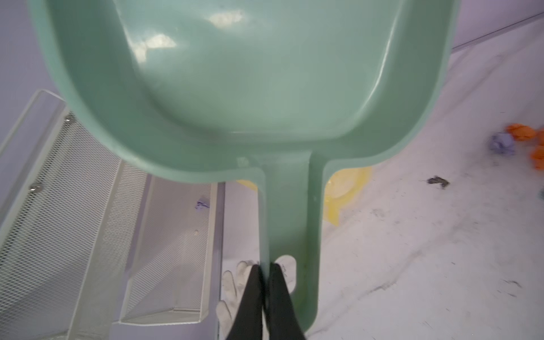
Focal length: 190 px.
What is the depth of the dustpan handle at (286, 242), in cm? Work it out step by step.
Real size ≈ 2.8 cm
Edge pixels: (259, 242), (320, 244)
Size in pixels = √((320 - 259)² + (244 - 242)²) = 61 px
Distance = focal length · real size / size in pixels = 190 · 2.8 / 61 = 8.7 cm
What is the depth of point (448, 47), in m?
0.083
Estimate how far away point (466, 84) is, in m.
0.410
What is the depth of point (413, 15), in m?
0.094
